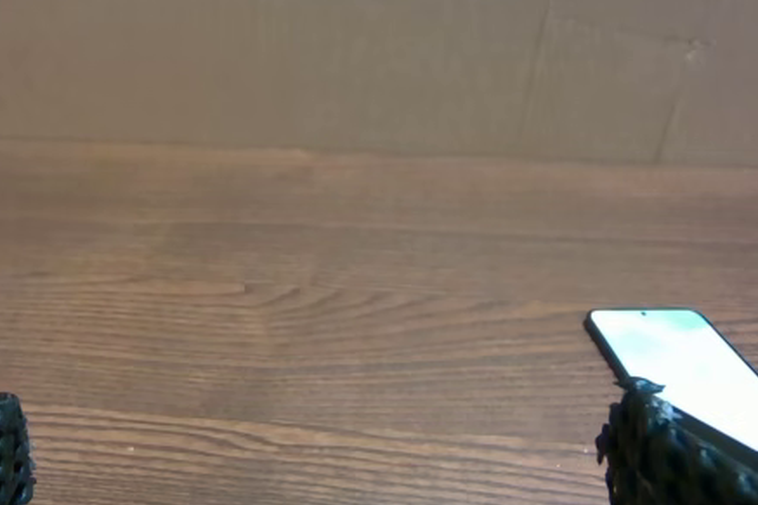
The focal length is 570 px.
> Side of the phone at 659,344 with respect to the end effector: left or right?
right
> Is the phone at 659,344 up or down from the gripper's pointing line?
down
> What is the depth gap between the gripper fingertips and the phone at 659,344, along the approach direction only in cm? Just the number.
20
